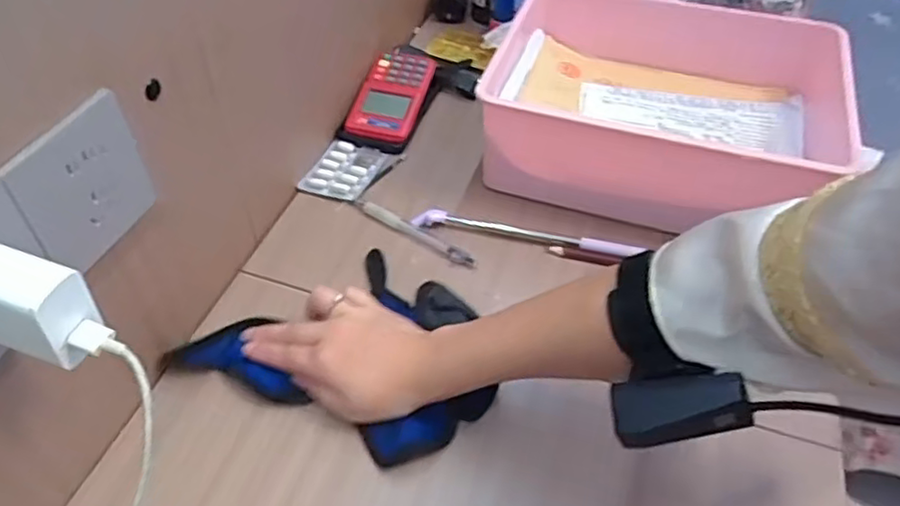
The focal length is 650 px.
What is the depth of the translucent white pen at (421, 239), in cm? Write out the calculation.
Edges: (355, 201), (475, 266)
Real span across the view ≈ 12.6 cm
Span in the image = sqrt((475 - 355)^2 + (266 - 201)^2) = 136 px
Distance = focal length * real span / span in the image = 650 * 12.6 / 136 = 60.2 cm
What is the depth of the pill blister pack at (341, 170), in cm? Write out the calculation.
Edges: (297, 188), (399, 157)
Real span across the view ≈ 10.8 cm
Span in the image = sqrt((399 - 297)^2 + (188 - 157)^2) = 107 px
Distance = focal length * real span / span in the image = 650 * 10.8 / 107 = 65.6 cm
